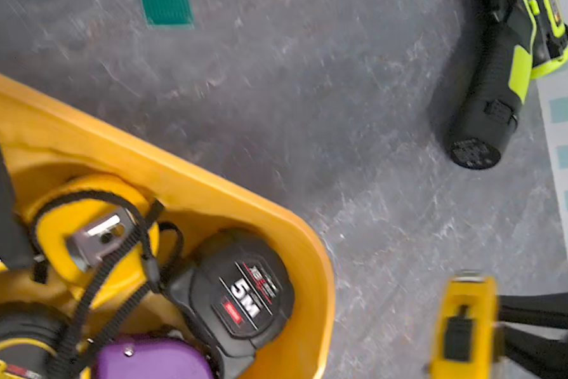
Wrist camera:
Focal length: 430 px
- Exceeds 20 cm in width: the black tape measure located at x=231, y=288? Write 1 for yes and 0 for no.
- 0
